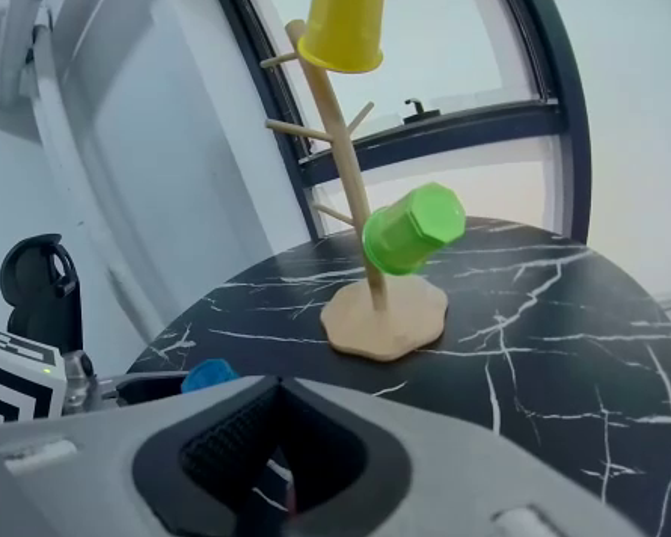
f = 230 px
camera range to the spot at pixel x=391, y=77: 0.616 meters
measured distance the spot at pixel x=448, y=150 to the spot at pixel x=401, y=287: 0.557 meters
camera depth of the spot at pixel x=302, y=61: 0.168 meters
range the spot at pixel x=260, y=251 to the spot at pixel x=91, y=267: 0.777 meters
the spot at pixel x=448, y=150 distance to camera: 0.637 meters
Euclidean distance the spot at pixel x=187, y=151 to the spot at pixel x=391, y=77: 0.684 meters
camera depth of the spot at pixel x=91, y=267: 0.602 meters
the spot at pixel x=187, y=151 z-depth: 0.524 meters
